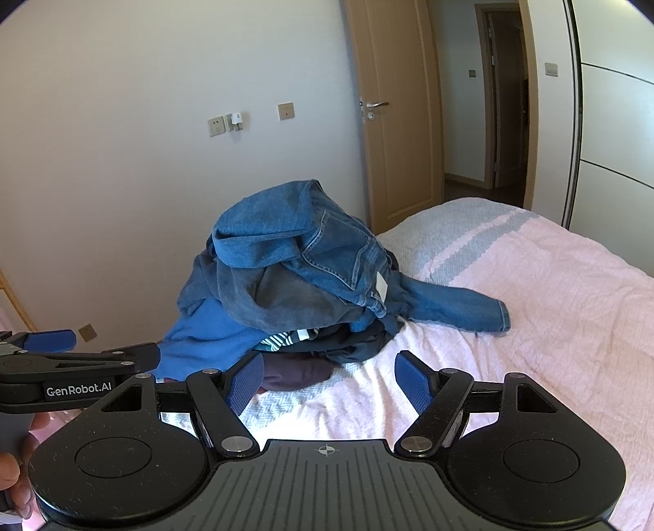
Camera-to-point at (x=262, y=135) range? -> Somewhere near 1.35 meters.
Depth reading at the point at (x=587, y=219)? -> Looks like 1.35 meters.
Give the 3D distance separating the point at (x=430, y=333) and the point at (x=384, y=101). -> About 1.52 meters apart.
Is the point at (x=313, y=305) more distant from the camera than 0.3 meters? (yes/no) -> Yes.
